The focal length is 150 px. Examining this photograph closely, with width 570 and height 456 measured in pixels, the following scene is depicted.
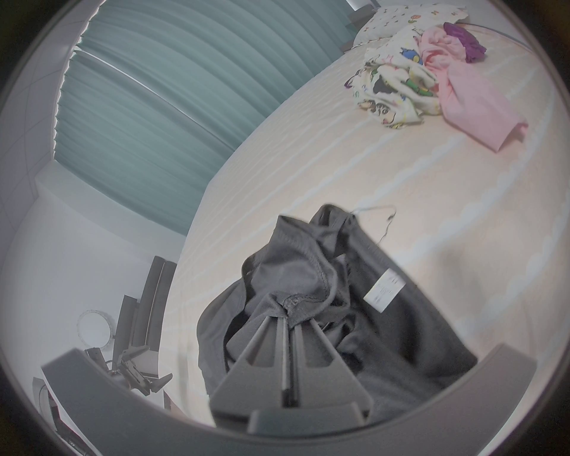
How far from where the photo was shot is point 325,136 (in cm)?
29.0

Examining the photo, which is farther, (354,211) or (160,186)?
(160,186)

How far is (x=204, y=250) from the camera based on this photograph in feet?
1.62

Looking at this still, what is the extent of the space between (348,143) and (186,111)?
60.56 inches

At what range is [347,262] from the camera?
0.14 metres

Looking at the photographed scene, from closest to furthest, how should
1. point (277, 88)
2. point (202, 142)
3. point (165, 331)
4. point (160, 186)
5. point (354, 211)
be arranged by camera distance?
point (354, 211) → point (165, 331) → point (277, 88) → point (202, 142) → point (160, 186)

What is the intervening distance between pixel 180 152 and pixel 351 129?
1689 mm

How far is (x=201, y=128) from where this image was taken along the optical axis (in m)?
1.17

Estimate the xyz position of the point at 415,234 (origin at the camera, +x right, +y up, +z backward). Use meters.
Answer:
(0.119, -0.006, -0.113)

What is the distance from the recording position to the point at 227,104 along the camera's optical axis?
1053 mm

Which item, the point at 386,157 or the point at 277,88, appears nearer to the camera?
the point at 386,157

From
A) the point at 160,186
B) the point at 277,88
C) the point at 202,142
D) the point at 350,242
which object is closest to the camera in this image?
the point at 350,242

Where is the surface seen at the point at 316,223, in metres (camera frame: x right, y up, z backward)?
(0.035, 0.006, -0.166)

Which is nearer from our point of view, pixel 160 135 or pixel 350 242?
pixel 350 242

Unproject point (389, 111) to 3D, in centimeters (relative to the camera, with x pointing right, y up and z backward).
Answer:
(15.7, 17.5, -16.6)

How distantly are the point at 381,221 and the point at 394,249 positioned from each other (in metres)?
0.03

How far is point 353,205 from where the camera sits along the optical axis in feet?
0.58

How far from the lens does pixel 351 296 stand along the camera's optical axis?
0.12 m

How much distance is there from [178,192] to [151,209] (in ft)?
1.84

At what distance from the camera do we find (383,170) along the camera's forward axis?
0.540 ft

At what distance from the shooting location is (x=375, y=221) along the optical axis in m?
0.15

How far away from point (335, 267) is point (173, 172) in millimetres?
1946

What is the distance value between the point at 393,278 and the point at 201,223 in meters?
0.82
